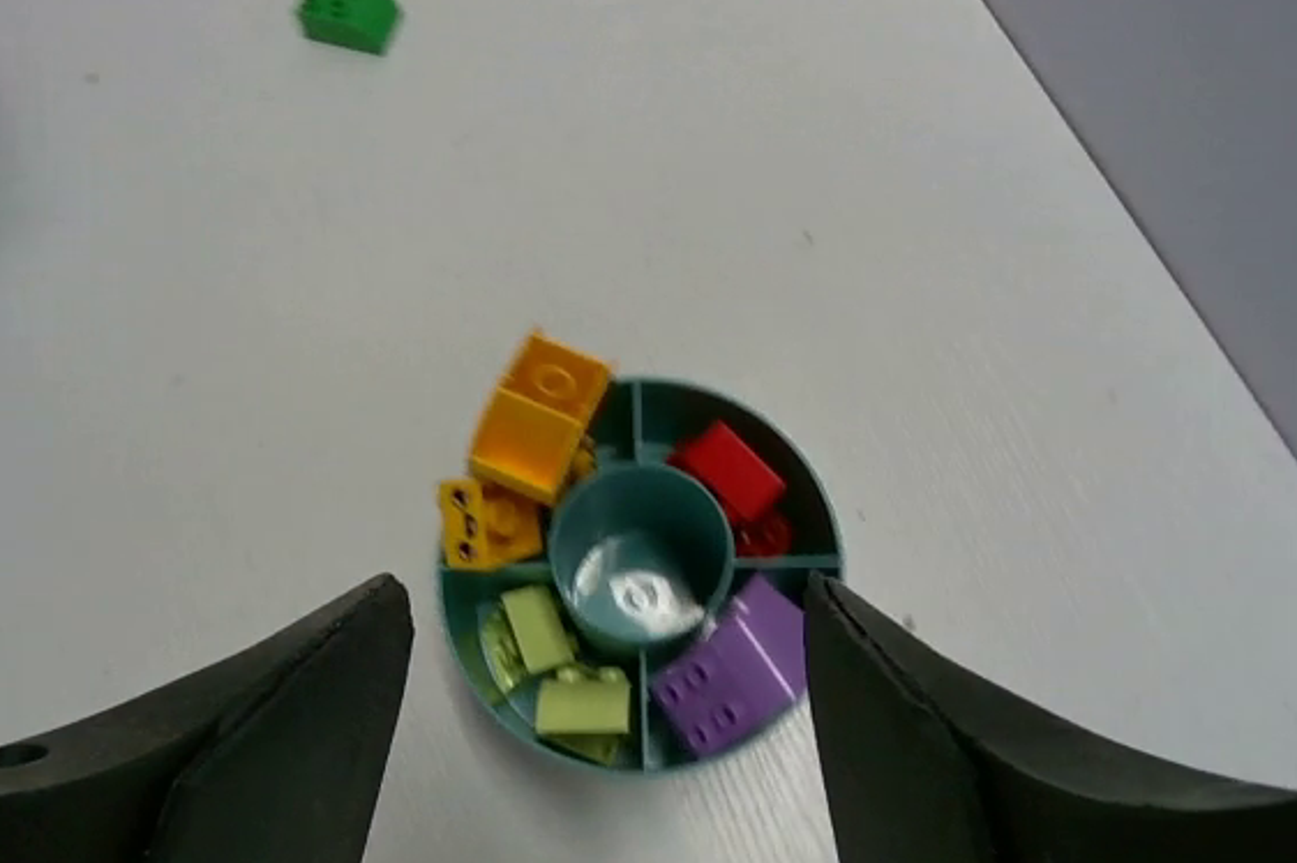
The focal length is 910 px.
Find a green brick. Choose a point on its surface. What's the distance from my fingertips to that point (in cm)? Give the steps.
Where the fingertips would meet: at (606, 598), depth ≈ 14.9 cm
Green brick: at (349, 12), depth ≈ 49.4 cm
Ahead = object depth - fingertip depth = 49.4 - 14.9 = 34.5 cm
Right of the fingertips ≈ -15.6 cm
Down from the fingertips ≈ -28.4 cm
Total distance = √(ahead² + right² + down²) = √(34.5² + (-15.6)² + (-28.4)²) = 47.3 cm
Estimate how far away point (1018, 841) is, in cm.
6.9
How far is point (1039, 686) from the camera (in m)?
0.414
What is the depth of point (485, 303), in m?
0.465
